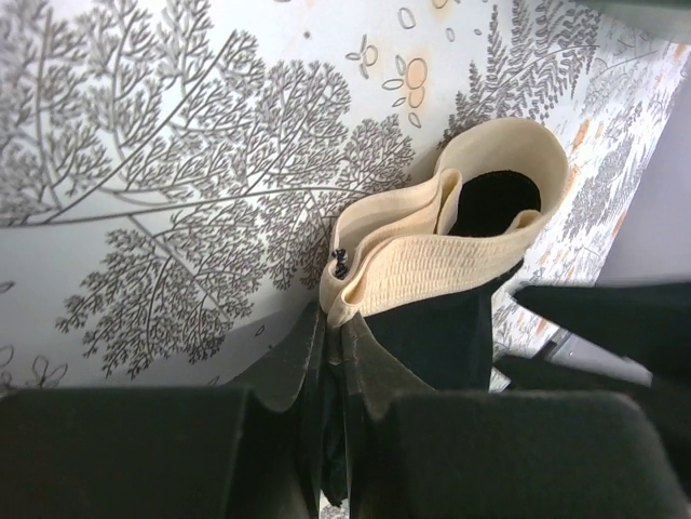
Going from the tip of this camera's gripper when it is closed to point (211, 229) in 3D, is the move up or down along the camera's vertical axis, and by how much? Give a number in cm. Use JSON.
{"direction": "up", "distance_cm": 2.6}

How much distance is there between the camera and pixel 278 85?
103 millimetres

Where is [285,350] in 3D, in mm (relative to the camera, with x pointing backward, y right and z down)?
(-98, -12, 20)

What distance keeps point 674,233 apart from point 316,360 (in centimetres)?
68.1

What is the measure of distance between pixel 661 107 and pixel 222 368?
1.788ft

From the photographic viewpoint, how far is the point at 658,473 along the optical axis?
0.03 m

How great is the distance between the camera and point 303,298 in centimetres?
14.5

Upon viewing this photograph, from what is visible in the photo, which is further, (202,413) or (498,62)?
(498,62)

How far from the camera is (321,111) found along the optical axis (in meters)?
0.12

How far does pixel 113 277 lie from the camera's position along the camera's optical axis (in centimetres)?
9.3

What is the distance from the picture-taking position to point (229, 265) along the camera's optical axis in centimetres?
11.5

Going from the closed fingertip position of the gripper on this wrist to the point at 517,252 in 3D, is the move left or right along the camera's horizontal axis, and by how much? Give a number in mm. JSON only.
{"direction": "right", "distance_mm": 69}

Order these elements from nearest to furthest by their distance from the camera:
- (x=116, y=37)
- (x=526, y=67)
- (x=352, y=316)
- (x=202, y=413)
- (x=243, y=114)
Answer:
(x=202, y=413) → (x=116, y=37) → (x=243, y=114) → (x=352, y=316) → (x=526, y=67)

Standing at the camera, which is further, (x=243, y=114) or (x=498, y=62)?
(x=498, y=62)

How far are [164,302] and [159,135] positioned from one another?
0.133 feet

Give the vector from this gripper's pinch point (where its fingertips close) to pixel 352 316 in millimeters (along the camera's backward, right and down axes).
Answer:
(22, 6, -2)

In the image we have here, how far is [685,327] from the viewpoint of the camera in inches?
7.05

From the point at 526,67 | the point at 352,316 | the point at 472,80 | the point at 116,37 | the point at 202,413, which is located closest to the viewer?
the point at 202,413

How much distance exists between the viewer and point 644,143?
0.47 metres

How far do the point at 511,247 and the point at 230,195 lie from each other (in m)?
0.10

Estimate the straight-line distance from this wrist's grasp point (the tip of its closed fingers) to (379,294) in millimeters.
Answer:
18

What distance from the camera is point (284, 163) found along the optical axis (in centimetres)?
11.5

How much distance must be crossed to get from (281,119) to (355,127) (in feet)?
0.10

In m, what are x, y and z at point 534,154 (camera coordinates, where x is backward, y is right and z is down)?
(-0.176, 0.083, -0.046)

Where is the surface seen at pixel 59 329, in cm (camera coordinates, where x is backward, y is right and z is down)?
(-8.9, -5.9, 1.4)

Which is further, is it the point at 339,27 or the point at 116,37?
the point at 339,27

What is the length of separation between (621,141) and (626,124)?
15mm
